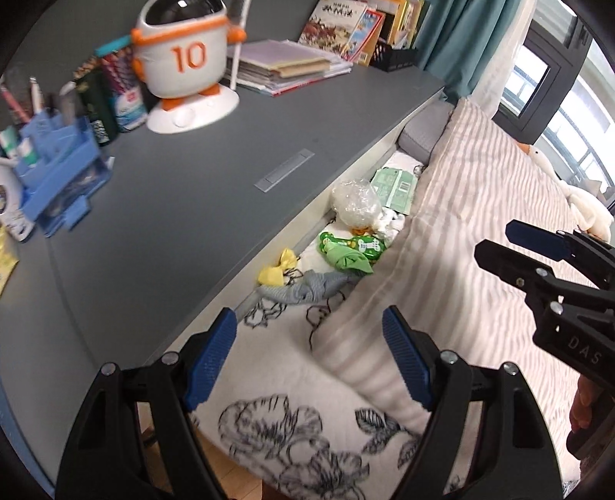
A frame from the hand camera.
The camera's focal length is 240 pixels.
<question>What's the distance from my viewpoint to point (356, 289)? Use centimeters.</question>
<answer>26.2 cm.</answer>
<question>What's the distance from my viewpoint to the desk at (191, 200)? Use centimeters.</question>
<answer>24.4 cm.</answer>
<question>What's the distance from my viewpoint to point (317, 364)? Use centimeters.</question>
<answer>26.4 cm.</answer>
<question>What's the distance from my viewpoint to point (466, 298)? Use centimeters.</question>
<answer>22.3 cm.</answer>
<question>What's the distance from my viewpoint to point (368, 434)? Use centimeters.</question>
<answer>22.7 cm.</answer>
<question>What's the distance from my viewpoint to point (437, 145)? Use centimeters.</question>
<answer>46.3 cm.</answer>
